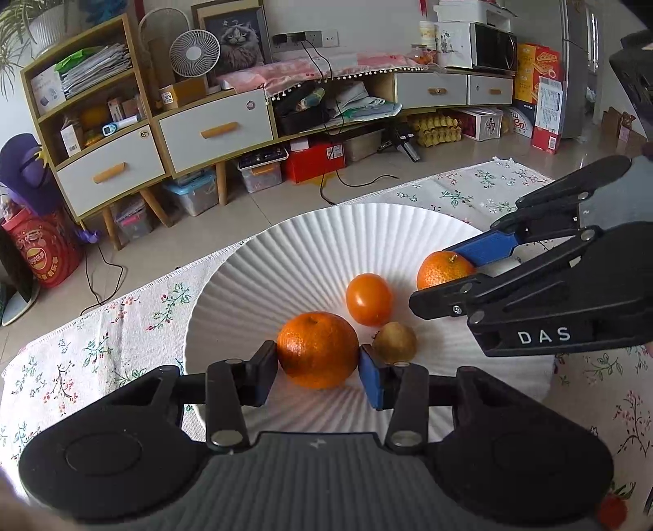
**Would you say point (489, 471) or point (179, 362) is farther from the camera?
[a] point (179, 362)
[b] point (489, 471)**
[a]

**Say whether point (495, 136) sits closer to the lens than point (453, 94) does.
[a] No
[b] Yes**
[a]

**For this image, determine the depth of point (361, 293).
[a] 18.1 cm
[b] 9.6 cm
[c] 34.1 cm
[d] 5.1 cm**
[a]

